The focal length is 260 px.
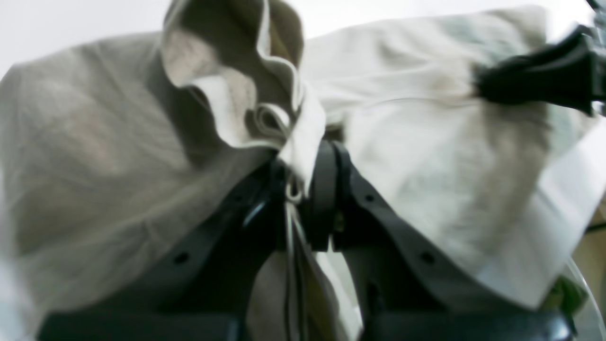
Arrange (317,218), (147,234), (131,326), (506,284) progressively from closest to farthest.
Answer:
(131,326)
(317,218)
(147,234)
(506,284)

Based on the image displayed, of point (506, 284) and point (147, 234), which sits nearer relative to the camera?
point (147, 234)

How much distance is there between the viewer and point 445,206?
18.9 cm

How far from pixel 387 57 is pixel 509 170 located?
0.452 ft

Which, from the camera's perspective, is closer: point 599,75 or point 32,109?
point 32,109

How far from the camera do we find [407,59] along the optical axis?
22.2 cm

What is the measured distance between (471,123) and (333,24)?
145 millimetres

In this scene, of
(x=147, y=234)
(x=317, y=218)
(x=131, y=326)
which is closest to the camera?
(x=131, y=326)

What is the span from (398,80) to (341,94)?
54mm

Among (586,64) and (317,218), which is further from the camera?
(586,64)

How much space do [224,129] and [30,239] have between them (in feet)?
0.371

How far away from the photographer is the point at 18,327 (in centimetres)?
12.3

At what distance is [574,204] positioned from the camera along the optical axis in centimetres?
21.2

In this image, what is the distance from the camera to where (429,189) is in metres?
0.192

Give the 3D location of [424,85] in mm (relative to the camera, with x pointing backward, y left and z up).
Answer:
(-218, -99, 75)

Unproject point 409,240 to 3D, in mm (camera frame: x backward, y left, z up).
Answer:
(-68, -27, -18)

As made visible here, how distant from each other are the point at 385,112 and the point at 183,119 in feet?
0.481

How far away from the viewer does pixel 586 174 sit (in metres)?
0.225

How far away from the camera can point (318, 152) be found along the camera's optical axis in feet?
0.346

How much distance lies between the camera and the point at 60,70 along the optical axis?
156 mm

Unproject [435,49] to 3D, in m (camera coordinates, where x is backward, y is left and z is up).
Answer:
(-0.233, -0.116, 0.112)

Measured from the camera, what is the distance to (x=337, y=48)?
0.213 meters

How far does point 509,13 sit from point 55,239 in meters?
0.430
